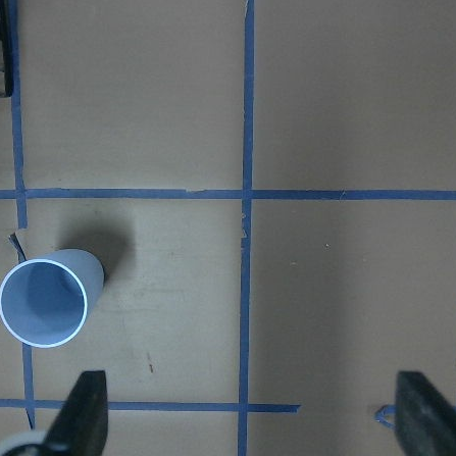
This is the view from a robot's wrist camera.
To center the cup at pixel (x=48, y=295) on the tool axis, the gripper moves 0.184 m to the left and 0.065 m down.
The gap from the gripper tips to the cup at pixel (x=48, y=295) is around 0.378 m.
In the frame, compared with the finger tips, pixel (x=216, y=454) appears lower.
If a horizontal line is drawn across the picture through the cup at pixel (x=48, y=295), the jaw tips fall below it.
